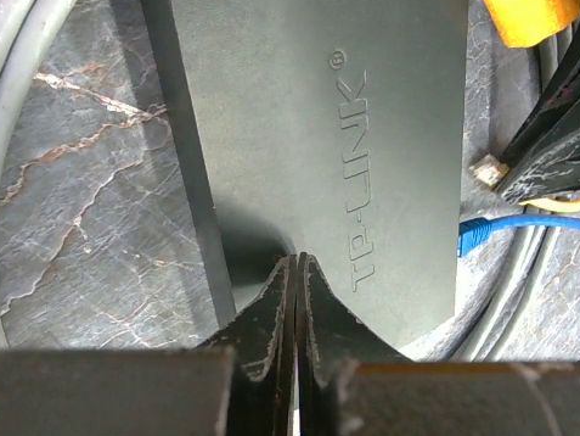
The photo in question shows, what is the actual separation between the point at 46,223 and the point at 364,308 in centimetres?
11.1

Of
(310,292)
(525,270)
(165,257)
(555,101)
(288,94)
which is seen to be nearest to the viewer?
(310,292)

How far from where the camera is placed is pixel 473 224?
219 millimetres

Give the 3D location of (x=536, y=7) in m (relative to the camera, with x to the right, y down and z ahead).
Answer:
(0.080, -0.068, 0.150)

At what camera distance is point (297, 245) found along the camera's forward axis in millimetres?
153

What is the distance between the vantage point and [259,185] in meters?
0.138

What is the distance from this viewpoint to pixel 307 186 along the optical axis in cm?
14.8

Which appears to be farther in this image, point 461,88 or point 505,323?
point 505,323

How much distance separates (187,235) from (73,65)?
6.2cm

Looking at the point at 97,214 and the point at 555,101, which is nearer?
the point at 97,214

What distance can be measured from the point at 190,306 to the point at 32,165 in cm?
7.1

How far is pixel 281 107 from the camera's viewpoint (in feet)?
0.439

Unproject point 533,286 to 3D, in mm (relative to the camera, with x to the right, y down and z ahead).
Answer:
(148, 42, 285)

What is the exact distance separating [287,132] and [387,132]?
0.127 ft

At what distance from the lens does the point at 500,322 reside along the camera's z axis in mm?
288

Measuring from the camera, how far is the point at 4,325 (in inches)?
5.50

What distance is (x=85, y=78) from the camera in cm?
12.7

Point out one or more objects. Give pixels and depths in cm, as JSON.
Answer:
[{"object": "flat dark grey TP-LINK box", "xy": [319, 96], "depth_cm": 13.9}, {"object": "blue plug", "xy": [477, 236], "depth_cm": 21.8}]
